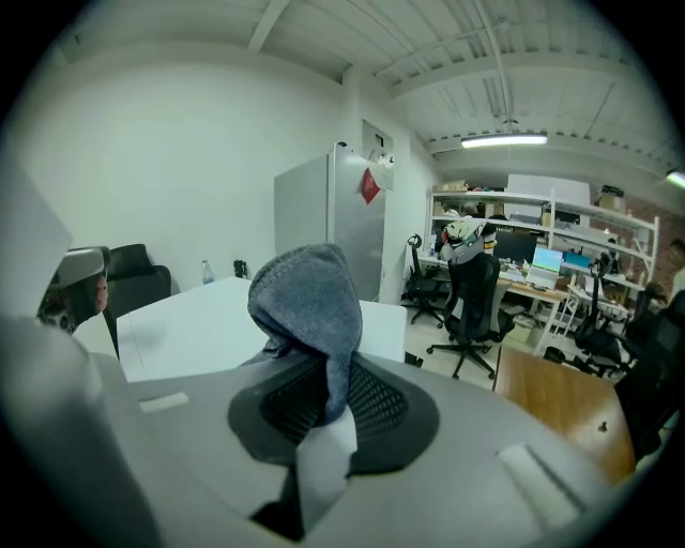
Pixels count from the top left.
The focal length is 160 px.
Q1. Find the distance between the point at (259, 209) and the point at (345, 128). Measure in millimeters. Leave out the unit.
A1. 1082

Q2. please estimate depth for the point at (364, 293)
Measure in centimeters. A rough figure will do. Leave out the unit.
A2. 98

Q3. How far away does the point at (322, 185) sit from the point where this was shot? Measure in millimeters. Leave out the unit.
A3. 679

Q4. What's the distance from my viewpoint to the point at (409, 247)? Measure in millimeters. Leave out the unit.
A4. 2021

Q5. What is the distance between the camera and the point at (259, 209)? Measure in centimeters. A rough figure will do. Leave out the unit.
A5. 100

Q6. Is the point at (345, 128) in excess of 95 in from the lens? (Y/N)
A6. N

